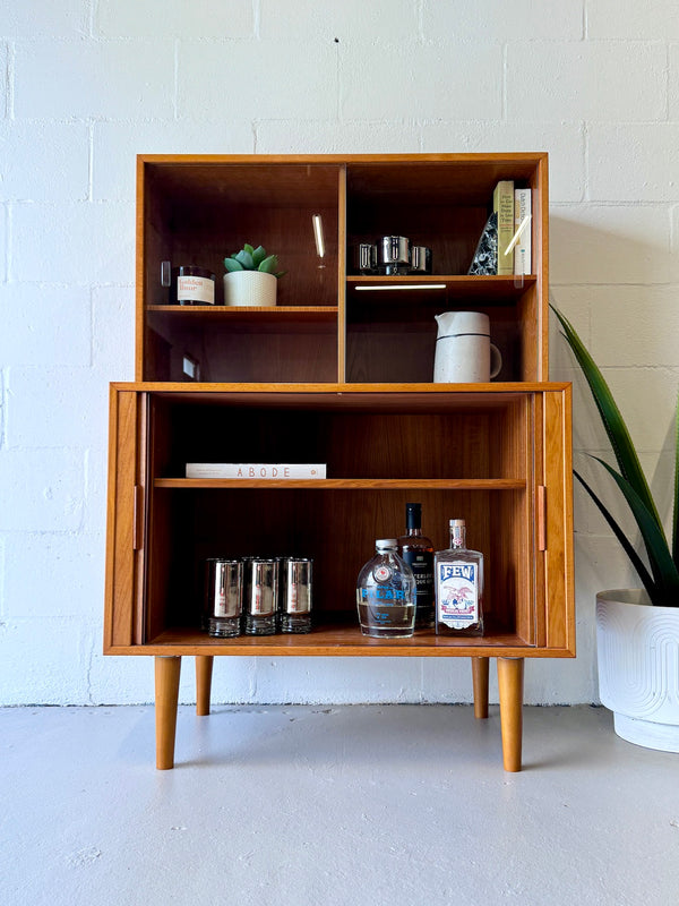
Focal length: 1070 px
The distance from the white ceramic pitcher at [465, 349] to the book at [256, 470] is 0.51 m.
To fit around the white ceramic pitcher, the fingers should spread 0.15 m.
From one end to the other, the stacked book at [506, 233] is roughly 0.20 m.
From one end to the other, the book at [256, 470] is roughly 0.29 m.
